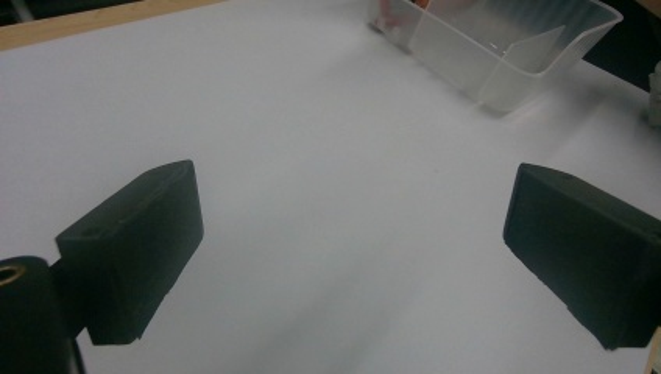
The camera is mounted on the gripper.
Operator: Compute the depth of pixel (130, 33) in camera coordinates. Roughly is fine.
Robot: Approximately 34 centimetres
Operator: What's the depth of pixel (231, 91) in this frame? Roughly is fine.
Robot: Approximately 31 centimetres
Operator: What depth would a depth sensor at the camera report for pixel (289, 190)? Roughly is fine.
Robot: Approximately 25 centimetres
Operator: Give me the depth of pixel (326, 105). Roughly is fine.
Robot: Approximately 32 centimetres
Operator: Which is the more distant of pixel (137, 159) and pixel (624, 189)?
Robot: Pixel (624, 189)
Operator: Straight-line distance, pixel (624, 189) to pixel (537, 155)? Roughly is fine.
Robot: Approximately 9 centimetres
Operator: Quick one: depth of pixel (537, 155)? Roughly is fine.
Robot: Approximately 33 centimetres
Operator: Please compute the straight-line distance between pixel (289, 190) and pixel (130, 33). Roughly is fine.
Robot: Approximately 25 centimetres
